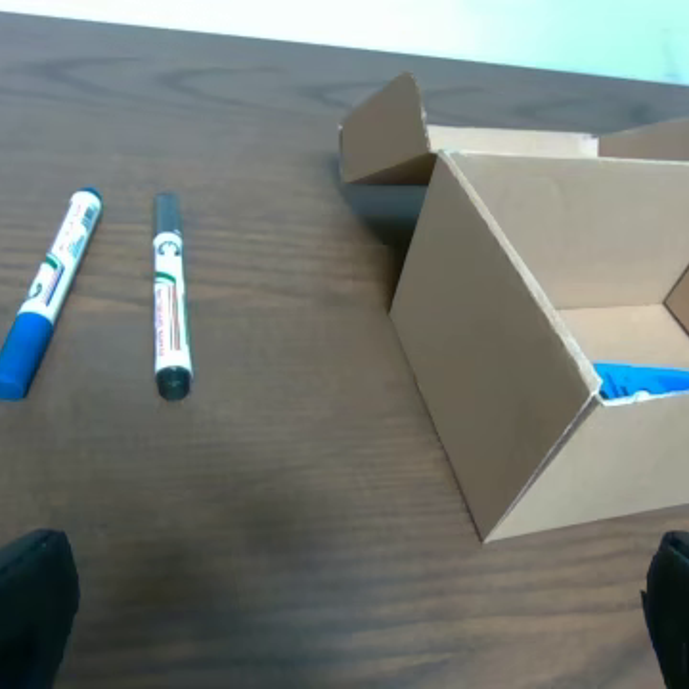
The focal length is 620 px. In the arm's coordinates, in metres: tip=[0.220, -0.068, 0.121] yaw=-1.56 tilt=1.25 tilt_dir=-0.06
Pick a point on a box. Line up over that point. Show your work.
Box: at (617, 247)
Spot straight below the gripper: below the image
Error right in the image ~ 0.171 m
Error up in the image ~ 0.248 m
Image right, in the arm's axes = (cos(yaw), sin(yaw)) = (cos(-1.56), sin(-1.56)) = (0.011, -1.000)
Image up, in the arm's axes = (-sin(yaw), cos(yaw)) = (1.000, 0.011)
Move = error right * image right + error up * image up = 0.171 * (0.011, -1.000) + 0.248 * (1.000, 0.011) = (0.250, -0.168) m
Goal = tip + move = (0.220, -0.068) + (0.250, -0.168) = (0.470, -0.236) m
Distance to move = sqrt(0.250**2 + (-0.168)**2) = 0.301 m
Lined up before moving (within 0.02 m)? 0.301 >= 0.02, so no
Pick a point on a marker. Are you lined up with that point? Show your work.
Marker: at (27, 343)
Spot straight below the gripper: below the image
Error right in the image ~ -0.117 m
Error up in the image ~ 0.142 m
Image right, in the arm's axes = (cos(yaw), sin(yaw)) = (cos(-1.56), sin(-1.56)) = (0.011, -1.000)
Image up, in the arm's axes = (-sin(yaw), cos(yaw)) = (1.000, 0.011)
Move = error right * image right + error up * image up = -0.117 * (0.011, -1.000) + 0.142 * (1.000, 0.011) = (0.141, 0.119) m
Goal = tip + move = (0.220, -0.068) + (0.141, 0.119) = (0.361, 0.051) m
Distance to move = sqrt(0.141**2 + 0.119**2) = 0.185 m
Lined up (within 0.02 m)? 0.185 >= 0.02, so no
